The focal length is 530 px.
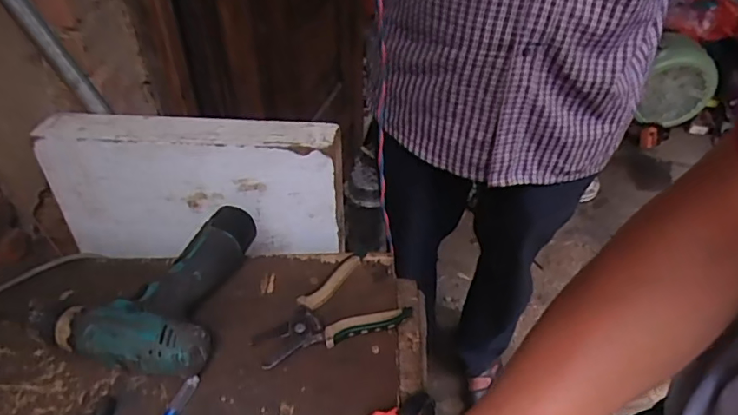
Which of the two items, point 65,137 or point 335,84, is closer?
point 65,137

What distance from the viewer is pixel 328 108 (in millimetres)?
1401

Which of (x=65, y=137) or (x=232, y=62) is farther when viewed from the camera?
(x=232, y=62)

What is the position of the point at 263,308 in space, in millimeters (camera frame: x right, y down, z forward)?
(-113, 108, 563)

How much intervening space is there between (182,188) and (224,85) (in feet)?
1.48

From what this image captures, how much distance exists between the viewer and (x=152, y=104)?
0.93 meters

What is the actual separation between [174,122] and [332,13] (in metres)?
0.69

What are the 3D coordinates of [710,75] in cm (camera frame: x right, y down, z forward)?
(129.9, -50.3, 200.1)

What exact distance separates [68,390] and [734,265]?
0.56 meters

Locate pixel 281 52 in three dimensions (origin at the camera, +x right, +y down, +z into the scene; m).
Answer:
(-0.181, -0.322, 1.093)

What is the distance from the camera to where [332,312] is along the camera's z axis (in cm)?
56.8

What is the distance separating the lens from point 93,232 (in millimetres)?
695

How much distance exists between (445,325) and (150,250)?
950mm

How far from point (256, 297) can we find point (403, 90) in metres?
0.36

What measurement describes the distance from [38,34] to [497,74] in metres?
0.54

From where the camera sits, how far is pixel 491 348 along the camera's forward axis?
1.23m

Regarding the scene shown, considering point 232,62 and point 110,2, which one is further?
point 232,62

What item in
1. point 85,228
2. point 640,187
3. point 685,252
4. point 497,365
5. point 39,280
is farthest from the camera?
point 640,187

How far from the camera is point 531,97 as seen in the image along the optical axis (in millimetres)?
653

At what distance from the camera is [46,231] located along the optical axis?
0.89m

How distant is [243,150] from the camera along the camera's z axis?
1.977 feet

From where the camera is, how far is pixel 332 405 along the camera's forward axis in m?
0.49

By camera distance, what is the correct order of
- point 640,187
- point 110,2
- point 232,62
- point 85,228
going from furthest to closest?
point 640,187 > point 232,62 > point 110,2 > point 85,228
